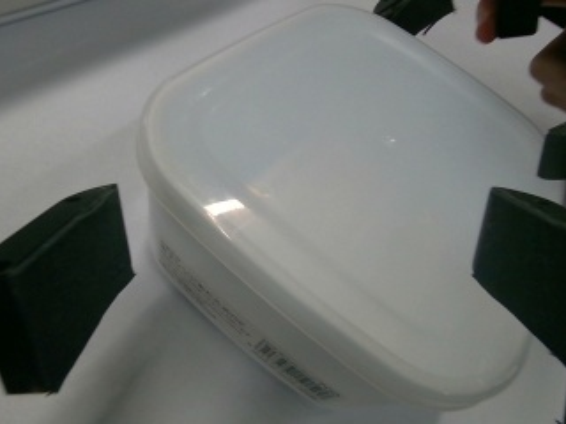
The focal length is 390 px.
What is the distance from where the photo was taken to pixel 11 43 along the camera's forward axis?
17.5 cm

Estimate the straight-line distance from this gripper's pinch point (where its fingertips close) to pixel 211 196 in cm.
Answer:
3.4

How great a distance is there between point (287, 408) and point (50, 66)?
0.18 meters

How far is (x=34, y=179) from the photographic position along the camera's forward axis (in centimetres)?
14.4

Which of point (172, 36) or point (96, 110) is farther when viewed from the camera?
point (172, 36)

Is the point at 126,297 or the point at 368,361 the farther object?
the point at 126,297

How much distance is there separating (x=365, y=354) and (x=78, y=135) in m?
0.14

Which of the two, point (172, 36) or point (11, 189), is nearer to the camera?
point (11, 189)

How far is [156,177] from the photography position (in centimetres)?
8.9

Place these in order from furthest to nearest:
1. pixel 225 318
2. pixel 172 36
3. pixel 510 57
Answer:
1. pixel 510 57
2. pixel 172 36
3. pixel 225 318

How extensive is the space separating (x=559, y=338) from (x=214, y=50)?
0.683 ft

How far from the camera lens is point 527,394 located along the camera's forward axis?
16.0 centimetres

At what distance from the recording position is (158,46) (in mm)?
205

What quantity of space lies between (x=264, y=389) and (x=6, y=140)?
0.14 meters

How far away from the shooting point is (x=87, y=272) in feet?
0.24

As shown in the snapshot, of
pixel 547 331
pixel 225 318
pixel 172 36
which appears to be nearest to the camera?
pixel 547 331

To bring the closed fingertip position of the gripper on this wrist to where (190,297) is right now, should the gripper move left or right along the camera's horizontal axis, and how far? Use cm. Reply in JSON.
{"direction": "left", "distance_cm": 4.0}

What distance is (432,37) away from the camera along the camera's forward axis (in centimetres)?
30.7

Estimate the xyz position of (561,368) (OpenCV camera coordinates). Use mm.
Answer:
(125, 70, 173)

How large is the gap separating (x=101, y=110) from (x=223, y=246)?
0.12 m

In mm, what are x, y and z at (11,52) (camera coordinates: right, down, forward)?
(-125, -74, 173)

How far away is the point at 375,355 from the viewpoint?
8.2cm

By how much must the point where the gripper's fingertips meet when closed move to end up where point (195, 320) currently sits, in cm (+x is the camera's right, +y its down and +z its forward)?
(-3.9, 3.6, 2.3)

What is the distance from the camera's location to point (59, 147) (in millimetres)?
155

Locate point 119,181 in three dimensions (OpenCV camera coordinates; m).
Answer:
(-0.067, -0.013, 0.155)

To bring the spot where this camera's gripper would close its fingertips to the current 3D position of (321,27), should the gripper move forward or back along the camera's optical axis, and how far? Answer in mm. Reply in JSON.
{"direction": "forward", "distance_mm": 28}
